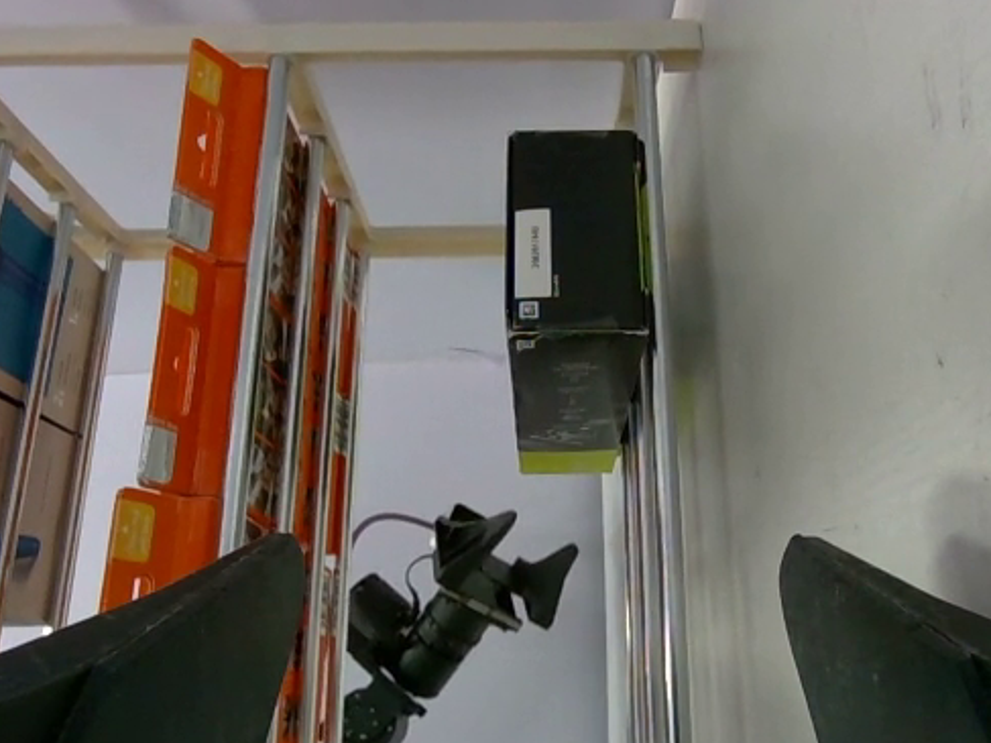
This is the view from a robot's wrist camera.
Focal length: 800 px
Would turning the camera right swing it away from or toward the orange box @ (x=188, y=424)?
away from

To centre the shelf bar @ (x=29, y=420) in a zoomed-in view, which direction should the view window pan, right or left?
left

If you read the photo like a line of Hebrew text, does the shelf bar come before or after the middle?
after

